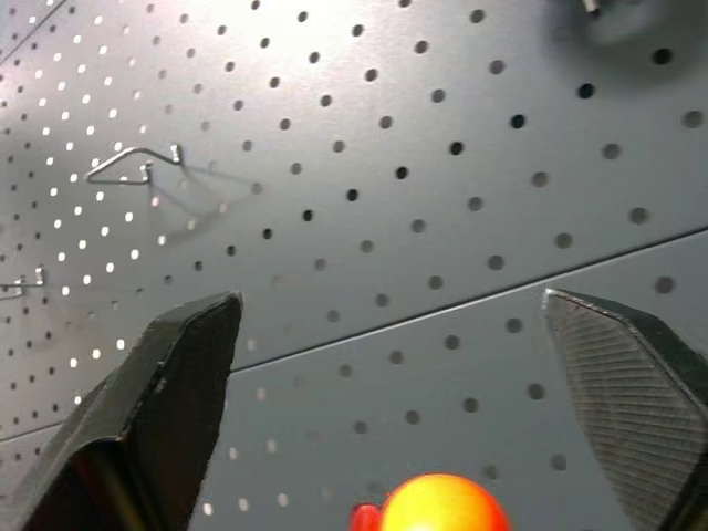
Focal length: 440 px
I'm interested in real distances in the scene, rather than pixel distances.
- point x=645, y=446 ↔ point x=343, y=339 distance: 0.157 meters.
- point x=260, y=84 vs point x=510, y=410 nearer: Point x=510, y=410.
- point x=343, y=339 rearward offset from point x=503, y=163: 0.030 meters.
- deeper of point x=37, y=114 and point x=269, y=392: Point x=37, y=114.
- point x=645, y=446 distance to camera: 0.070 meters.
